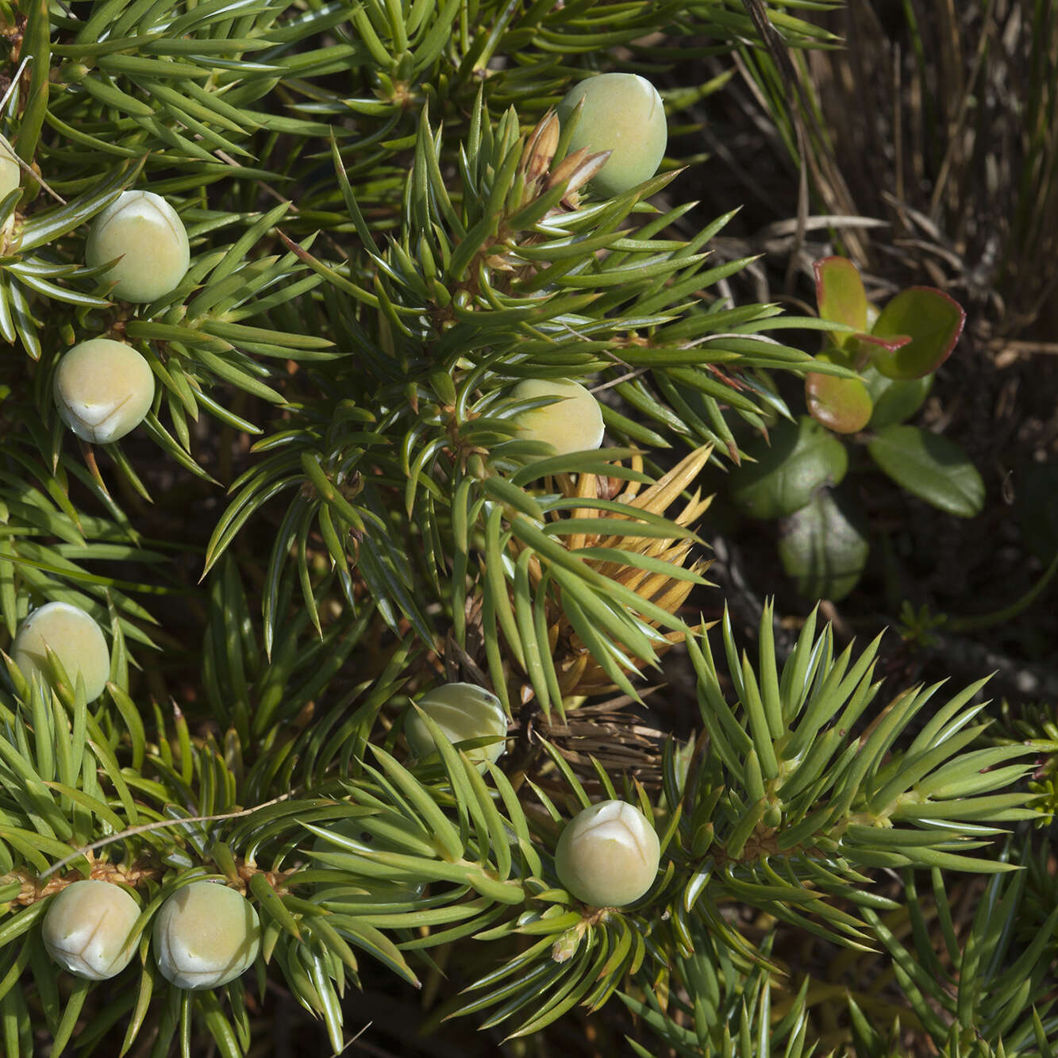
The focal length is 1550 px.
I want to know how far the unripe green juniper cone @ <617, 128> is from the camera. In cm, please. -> About 9.5 cm from the camera.
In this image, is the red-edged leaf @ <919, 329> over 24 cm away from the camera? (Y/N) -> N.
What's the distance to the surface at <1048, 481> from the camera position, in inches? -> 5.1 in from the camera.
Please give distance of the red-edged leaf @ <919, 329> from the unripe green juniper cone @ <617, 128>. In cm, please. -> About 4.6 cm apart.
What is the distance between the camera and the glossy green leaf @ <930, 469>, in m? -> The glossy green leaf @ <930, 469> sits about 0.130 m away.
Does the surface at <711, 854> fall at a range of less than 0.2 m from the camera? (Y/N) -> Y.
